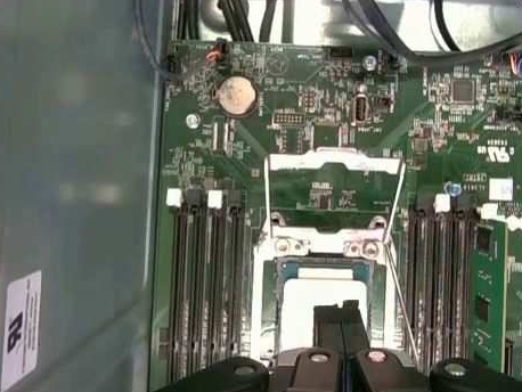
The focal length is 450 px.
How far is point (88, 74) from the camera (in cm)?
16.5
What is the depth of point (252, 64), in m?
0.246
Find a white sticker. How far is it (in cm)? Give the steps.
Location: (24, 292)
Endpoints: (18, 381), (25, 277)
Size in the image = sqrt((25 - 18)**2 + (381 - 277)**2) = 104 px
Physical size ~ 3.0 cm
Depth = focal length * physical size / size in the image = 450 * 3.0 / 104 = 13.0 cm
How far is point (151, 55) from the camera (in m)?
0.210
